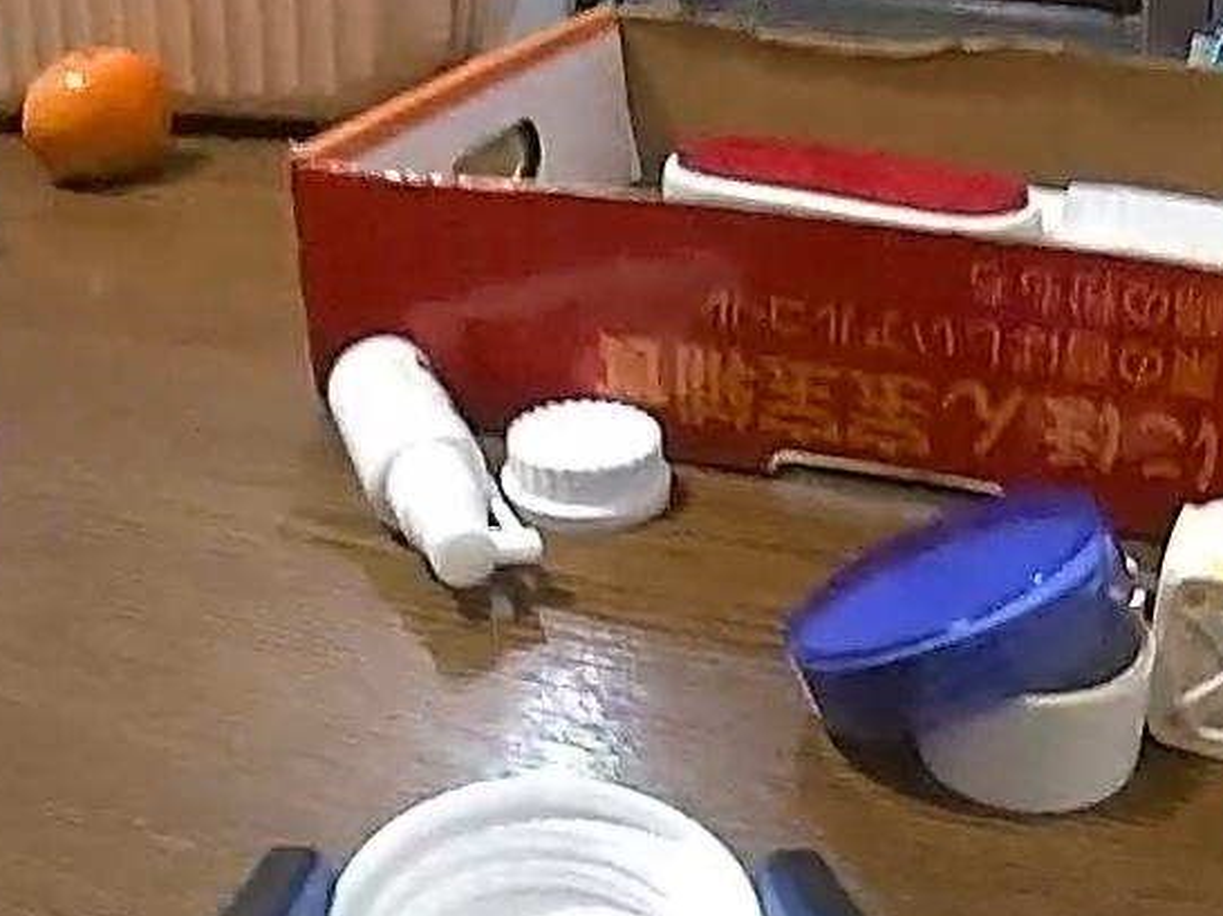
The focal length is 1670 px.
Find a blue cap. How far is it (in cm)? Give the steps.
Pixel: (993, 603)
Edge pixels: (794, 661), (1128, 568)
Size in pixels = √((1128 - 794)² + (661 - 568)²) = 347 px
Physical size ≈ 6.4 cm
Depth = focal length · physical size / size in pixels = 1670 · 6.4 / 347 = 30.8 cm
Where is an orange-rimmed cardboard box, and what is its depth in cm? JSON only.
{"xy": [484, 220], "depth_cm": 41.1}
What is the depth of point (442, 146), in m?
0.50
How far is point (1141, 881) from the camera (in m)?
0.27
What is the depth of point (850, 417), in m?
0.40
